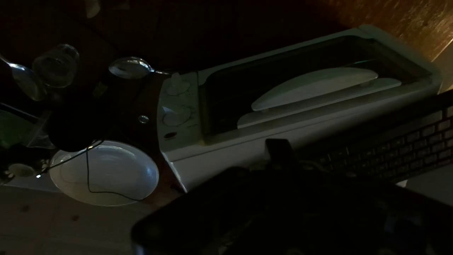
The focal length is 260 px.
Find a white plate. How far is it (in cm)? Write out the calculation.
Position in the image: (105, 174)
Opposite edges: (56, 186), (155, 164)
Span in pixels = √((155 - 56)² + (186 - 164)²) = 101 px
Real span ≈ 22.5 cm
Distance = focal length · real span / span in pixels = 260 · 22.5 / 101 = 57.9 cm
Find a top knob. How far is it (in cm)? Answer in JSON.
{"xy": [176, 116], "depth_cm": 35.4}
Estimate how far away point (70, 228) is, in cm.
147.2
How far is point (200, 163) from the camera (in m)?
0.34
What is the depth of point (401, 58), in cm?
34.5
